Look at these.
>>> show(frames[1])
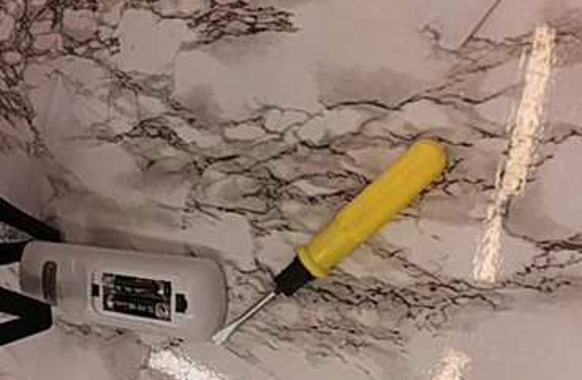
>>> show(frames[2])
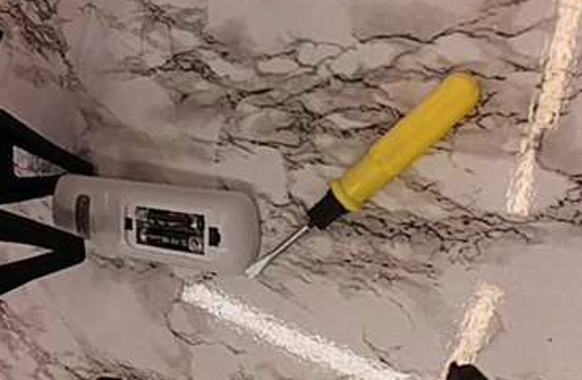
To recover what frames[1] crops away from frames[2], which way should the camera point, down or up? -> Down
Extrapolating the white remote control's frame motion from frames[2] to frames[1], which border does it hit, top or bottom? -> Bottom
